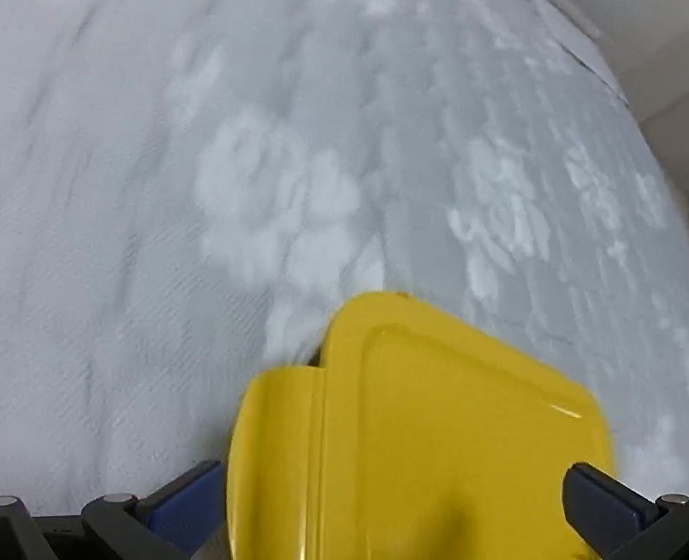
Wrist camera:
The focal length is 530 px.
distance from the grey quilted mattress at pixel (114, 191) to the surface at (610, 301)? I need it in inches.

The Euclidean distance from the grey quilted mattress at pixel (114, 191) to the surface at (610, 301) measures 17.6 inches.

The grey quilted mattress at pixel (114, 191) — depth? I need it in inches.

The camera's distance to the grey quilted mattress at pixel (114, 191) comes out to 8.6 inches.

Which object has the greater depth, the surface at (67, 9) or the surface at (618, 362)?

Of the surface at (67, 9) and the surface at (618, 362), the camera is farther from the surface at (618, 362).

